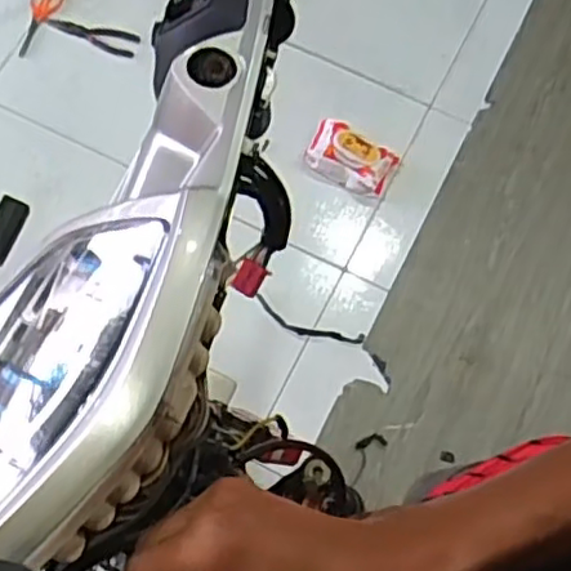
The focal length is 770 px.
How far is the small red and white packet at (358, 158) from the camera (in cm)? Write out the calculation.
Endpoints: (313, 136), (391, 181)
True size ≈ 17.5 cm
Size in the image = √((391 − 313)² + (181 − 136)²) = 90 px
Depth = focal length × true size / size in the image = 770 × 17.5 / 90 = 149.7 cm
